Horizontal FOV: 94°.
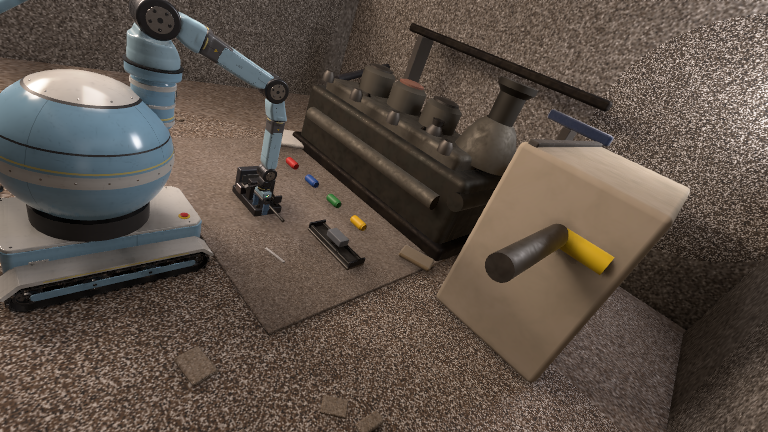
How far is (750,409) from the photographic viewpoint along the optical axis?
1328 millimetres

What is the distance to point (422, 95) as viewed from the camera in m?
2.732

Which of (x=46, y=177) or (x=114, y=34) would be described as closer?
(x=46, y=177)

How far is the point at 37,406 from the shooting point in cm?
103.0

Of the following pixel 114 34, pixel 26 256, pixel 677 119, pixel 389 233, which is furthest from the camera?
pixel 114 34

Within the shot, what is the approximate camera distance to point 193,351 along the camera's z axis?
1301 mm

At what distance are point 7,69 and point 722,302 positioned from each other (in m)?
5.421

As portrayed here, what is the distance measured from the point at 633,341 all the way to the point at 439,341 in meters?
1.542

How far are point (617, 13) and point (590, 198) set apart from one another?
2.272 m

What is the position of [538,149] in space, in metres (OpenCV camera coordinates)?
(0.679, -0.292, 1.562)

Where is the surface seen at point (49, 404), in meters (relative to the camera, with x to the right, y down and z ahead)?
(-0.981, 0.553, 1.043)

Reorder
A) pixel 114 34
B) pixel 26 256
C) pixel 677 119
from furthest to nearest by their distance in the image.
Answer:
pixel 114 34, pixel 677 119, pixel 26 256

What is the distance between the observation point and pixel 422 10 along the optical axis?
3972 mm

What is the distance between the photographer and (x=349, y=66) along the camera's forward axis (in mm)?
4863

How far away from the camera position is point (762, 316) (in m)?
1.790

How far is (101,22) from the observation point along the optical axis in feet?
10.019

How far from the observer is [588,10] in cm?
292.4

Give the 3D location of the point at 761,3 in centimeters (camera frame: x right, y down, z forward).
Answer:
(242.9, -136.7, 228.9)

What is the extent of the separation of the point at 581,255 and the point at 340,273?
1.163 m

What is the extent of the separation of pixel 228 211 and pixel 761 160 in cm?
347.0

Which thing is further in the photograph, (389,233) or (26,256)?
(389,233)

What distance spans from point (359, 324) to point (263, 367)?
0.490 metres

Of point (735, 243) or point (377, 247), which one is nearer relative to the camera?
point (377, 247)
